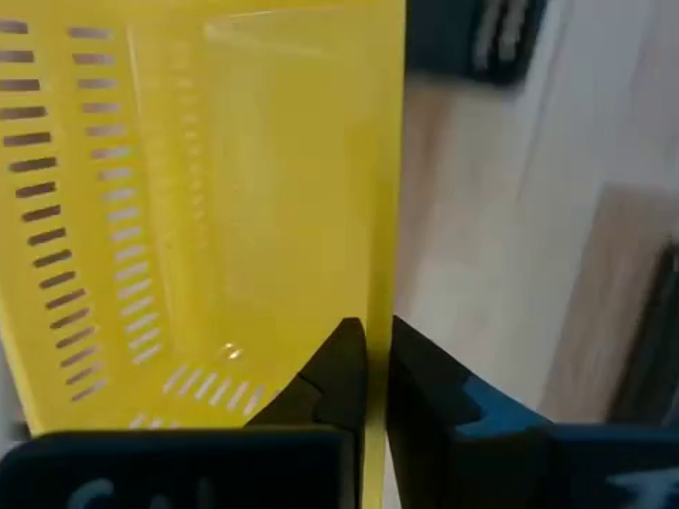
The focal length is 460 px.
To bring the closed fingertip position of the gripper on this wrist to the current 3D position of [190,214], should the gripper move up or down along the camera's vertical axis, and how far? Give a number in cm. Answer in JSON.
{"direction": "up", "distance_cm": 3.8}

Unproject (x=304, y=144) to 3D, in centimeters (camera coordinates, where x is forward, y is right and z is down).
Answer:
(18.6, -1.4, -4.4)

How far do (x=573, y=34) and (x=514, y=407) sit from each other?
0.23m

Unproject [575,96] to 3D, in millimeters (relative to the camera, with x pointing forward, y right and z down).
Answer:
(239, 121, -81)

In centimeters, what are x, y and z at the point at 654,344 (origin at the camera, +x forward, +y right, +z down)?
(26.1, 17.8, 5.1)

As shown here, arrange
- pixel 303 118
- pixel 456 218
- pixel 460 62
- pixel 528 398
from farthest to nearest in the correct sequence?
pixel 528 398 → pixel 456 218 → pixel 460 62 → pixel 303 118

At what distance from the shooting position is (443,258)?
0.25 metres

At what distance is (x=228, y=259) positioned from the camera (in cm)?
21.1

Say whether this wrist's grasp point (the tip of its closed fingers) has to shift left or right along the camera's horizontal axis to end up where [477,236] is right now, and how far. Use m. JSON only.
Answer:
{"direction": "right", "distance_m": 0.068}

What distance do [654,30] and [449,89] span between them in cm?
10.6

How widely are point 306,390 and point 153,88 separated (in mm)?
163

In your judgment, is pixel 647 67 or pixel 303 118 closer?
pixel 303 118

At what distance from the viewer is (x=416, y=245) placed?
0.25 m

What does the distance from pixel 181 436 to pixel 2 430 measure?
31.3 cm

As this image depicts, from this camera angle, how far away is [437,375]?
0.07 meters

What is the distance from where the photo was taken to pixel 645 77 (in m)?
0.24

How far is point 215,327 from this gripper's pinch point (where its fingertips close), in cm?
12.6

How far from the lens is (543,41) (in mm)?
232

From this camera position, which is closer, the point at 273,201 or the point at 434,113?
the point at 273,201

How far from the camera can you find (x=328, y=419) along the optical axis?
2.38 inches

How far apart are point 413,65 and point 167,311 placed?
0.17m

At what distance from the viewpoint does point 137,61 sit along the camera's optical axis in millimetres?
181

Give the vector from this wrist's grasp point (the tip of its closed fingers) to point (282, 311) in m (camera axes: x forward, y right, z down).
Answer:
(0.099, -0.033, 0.006)

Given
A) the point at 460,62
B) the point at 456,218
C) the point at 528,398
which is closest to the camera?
the point at 460,62

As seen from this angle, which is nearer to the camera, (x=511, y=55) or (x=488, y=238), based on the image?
(x=511, y=55)

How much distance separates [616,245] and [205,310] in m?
0.22

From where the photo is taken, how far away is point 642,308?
0.867 feet
